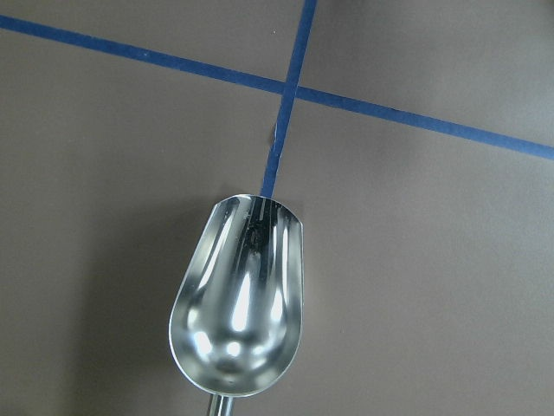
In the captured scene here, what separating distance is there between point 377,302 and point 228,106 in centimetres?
20.7

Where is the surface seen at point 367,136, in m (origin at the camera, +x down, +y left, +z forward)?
(-0.059, -0.074, 0.334)

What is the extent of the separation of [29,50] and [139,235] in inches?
6.68

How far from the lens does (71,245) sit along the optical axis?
0.33 metres

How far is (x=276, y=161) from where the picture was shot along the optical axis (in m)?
0.33

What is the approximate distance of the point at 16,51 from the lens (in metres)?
0.32

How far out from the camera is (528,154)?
0.34 meters

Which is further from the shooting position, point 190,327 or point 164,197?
point 164,197

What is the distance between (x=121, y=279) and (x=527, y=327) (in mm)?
353

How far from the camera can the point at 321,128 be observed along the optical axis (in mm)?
331

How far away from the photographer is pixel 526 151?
1.118 ft

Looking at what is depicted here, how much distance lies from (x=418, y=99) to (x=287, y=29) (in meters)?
0.12

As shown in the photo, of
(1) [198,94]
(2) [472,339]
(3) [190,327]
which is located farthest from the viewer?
(2) [472,339]

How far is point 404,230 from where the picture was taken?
0.34 metres

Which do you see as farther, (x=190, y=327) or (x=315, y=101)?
(x=315, y=101)

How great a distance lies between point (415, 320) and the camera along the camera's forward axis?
0.35 meters

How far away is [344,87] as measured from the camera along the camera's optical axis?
12.99 inches

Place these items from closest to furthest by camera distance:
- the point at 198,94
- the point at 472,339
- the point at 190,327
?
the point at 190,327 < the point at 198,94 < the point at 472,339

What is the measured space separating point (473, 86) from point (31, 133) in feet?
1.20

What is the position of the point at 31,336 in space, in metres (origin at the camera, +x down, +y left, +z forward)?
(0.108, 0.204, 0.331)

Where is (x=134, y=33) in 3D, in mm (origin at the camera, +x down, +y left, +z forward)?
(-138, 115, 319)

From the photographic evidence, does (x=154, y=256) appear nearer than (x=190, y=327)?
No

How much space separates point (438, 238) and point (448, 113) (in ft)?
0.35
